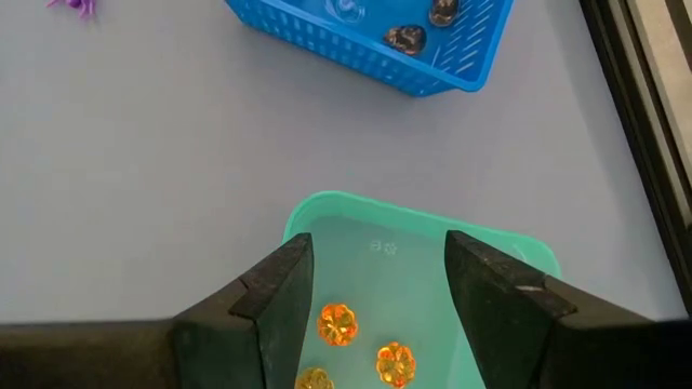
How far to go forward till I'm level with the teal container seen at (378, 241)? Answer: approximately 9.5 cm
Approach-axis distance from fingertips to the blue basket seen at (335, 27), please. Answer: approximately 8.5 cm
Left or right of the claw is the blue basket seen at (335, 27)? Answer: left
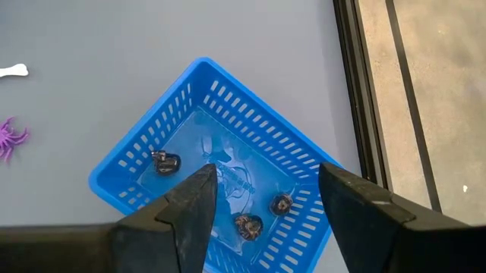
How far to go forward till I'm level with the blue basket seen at (209, 122)? Answer: approximately 11.8 cm
Approach-axis distance from fingertips to the purple spider seen at (12, 139), please. Answer: approximately 6.8 cm
Left or right of the claw is the blue basket seen at (209, 122)? Answer: left
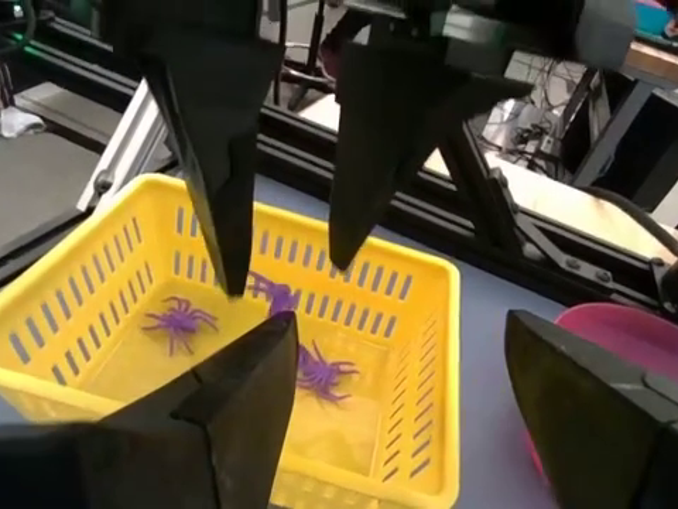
How far to go forward till I'm level with the purple spider seen at (181, 320)? Answer: approximately 9.5 cm
Approach-axis distance from fingertips to the yellow basket seen at (55, 344), please. Answer: approximately 4.9 cm
Left or right of the claw is the purple spider seen at (181, 320)? Answer: left
